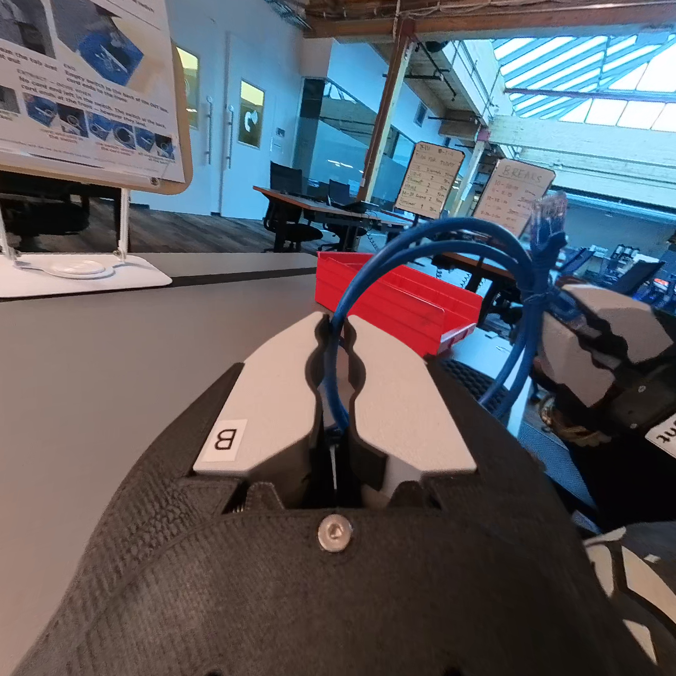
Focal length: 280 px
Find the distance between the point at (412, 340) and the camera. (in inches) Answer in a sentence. The camera is separated from the point at (412, 340) by 18.7in.
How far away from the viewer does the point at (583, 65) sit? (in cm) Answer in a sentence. The range from the camera to the point at (583, 65) is 424.3cm.
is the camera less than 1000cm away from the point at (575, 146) yes
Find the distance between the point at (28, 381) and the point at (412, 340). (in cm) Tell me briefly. Straight-line distance, the point at (28, 381) to the point at (412, 340): 46.2cm.
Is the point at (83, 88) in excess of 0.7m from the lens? no
